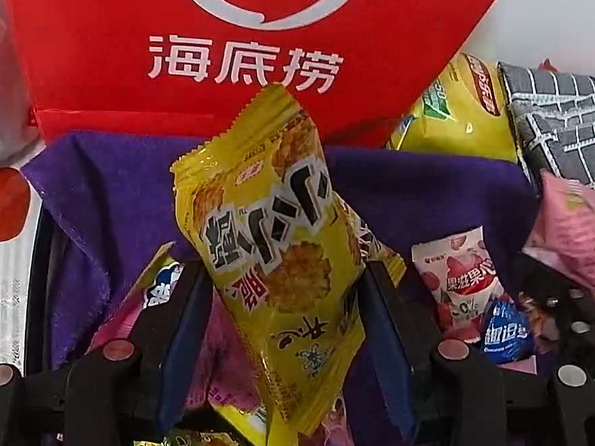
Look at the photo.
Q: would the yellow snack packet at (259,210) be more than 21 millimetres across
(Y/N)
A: Y
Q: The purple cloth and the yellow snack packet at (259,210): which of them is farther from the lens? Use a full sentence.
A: Given the purple cloth and the yellow snack packet at (259,210), the farther one from the lens is the purple cloth.
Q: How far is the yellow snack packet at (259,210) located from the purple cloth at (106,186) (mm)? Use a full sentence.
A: In the real scene, the yellow snack packet at (259,210) and the purple cloth at (106,186) are separated by 156 millimetres, point to point.
